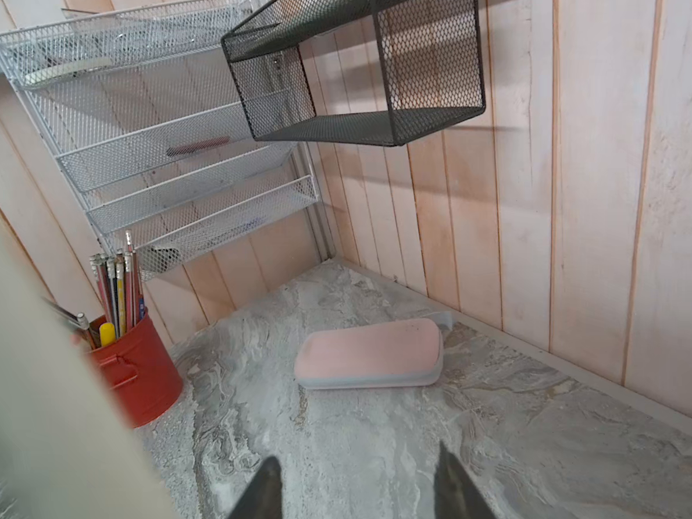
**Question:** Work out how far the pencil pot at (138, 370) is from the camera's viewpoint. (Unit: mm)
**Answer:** approximately 474 millimeters

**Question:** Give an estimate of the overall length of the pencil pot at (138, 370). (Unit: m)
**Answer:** approximately 0.109 meters

